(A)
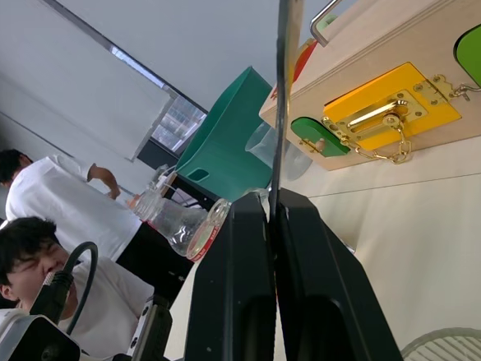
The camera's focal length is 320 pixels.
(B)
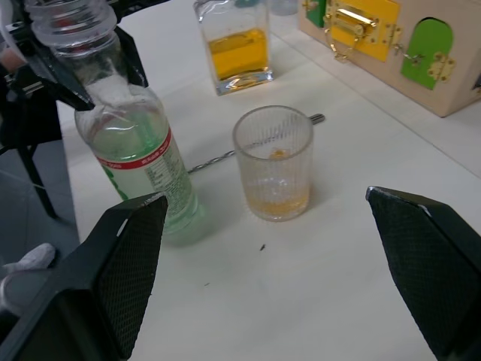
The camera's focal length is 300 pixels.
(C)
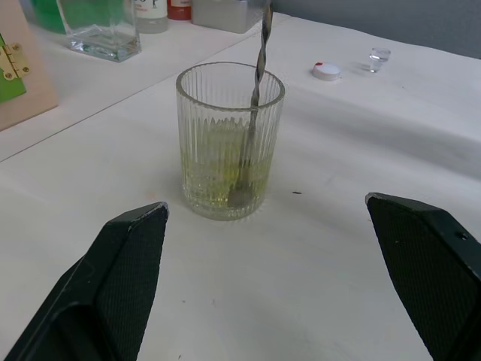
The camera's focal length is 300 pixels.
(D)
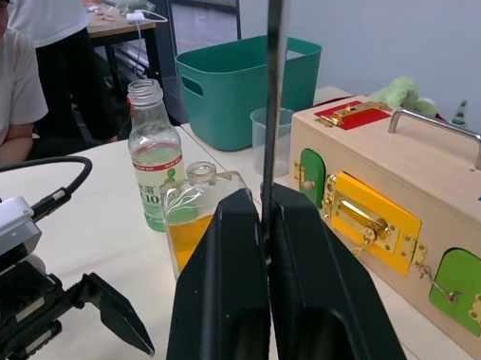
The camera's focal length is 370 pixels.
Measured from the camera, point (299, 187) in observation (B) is 27 cm away.
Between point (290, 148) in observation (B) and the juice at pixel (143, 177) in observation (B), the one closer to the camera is the juice at pixel (143, 177) in observation (B).
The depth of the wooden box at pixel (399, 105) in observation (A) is 29 cm.
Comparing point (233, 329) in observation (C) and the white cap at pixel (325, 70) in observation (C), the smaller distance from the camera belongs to point (233, 329) in observation (C).
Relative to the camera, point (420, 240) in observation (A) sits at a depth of 28 cm.
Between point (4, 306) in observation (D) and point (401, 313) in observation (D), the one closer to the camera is point (4, 306) in observation (D).
